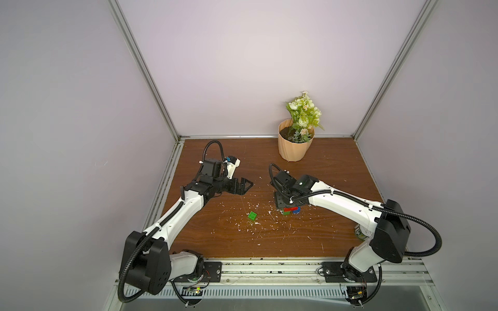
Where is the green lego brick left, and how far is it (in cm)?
(252, 215), 88.4 cm
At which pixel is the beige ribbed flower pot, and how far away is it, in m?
(291, 151), 1.009 m
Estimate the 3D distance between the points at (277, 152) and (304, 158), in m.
0.161
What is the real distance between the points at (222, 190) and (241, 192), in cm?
7.2
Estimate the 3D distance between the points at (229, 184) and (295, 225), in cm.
38.0
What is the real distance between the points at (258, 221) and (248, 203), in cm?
10.2
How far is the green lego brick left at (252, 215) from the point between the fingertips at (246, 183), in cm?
17.5
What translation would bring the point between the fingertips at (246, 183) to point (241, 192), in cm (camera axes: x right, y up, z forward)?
-1.3, -2.2, -10.1
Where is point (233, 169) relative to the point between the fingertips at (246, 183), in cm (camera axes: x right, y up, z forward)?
-4.8, 6.5, -6.9
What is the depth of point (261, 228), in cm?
86.3
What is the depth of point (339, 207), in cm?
49.8
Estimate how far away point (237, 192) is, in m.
0.732
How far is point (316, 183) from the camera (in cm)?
56.4
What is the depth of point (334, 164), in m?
1.092
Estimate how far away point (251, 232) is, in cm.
85.1
